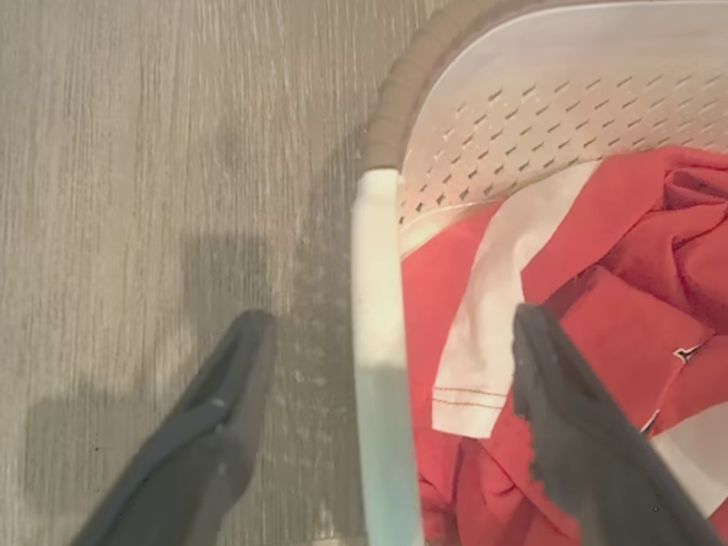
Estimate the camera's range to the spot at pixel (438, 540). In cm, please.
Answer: 23.8
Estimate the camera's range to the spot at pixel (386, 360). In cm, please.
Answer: 12.3
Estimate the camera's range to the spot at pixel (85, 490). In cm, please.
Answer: 25.8
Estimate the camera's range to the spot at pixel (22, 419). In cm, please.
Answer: 26.0
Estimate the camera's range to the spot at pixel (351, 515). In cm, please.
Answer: 26.9
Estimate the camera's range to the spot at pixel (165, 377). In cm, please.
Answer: 26.9
